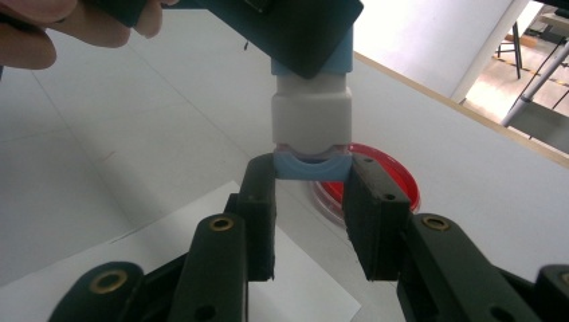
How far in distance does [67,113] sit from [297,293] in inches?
8.01

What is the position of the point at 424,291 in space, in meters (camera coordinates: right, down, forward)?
(0.031, 0.029, 0.063)

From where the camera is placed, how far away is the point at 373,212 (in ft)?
0.240

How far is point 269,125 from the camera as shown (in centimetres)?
25.8

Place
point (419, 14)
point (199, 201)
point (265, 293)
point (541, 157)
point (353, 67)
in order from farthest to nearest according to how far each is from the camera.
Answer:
point (419, 14), point (353, 67), point (541, 157), point (199, 201), point (265, 293)

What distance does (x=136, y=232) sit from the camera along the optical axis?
5.98 inches

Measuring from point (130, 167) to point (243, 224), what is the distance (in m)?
0.147

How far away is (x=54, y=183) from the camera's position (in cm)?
16.4

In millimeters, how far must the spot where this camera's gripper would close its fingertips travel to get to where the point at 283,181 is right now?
96

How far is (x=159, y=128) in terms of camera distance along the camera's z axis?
0.221 meters

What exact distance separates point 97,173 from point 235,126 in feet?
0.348

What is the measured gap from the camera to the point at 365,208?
0.079m

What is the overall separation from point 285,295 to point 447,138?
0.853ft

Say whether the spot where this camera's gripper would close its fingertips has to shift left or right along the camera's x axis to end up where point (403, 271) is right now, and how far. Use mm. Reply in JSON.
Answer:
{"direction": "right", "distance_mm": 21}

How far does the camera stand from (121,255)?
14.1cm

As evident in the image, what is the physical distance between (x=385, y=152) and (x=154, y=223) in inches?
7.87

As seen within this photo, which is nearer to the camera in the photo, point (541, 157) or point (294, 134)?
point (294, 134)

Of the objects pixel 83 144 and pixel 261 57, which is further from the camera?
pixel 261 57

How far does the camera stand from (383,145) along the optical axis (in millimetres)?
274

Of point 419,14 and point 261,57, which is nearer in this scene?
point 261,57

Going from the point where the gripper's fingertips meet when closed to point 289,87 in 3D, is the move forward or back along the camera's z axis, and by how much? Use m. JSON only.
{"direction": "back", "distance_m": 0.028}

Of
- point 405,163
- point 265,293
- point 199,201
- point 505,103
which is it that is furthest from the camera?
point 505,103

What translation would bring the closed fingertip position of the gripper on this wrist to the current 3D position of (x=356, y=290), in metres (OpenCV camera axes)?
(0.030, 0.063, 0.043)

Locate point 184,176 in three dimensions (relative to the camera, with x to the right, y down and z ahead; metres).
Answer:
(-0.065, 0.010, 0.190)

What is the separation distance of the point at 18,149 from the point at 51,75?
0.096m

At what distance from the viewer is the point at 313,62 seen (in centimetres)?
7.9

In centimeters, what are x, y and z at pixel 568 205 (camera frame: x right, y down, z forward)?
(25.8, 4.1, 26.4)
